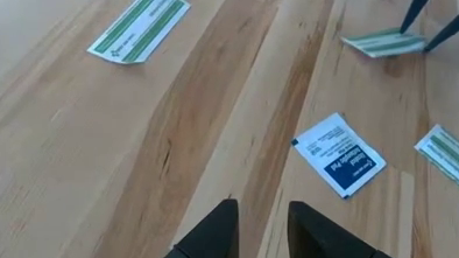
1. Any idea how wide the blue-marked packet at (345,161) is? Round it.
About 2 inches.
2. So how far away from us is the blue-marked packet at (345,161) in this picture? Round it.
Looks like 10 inches.
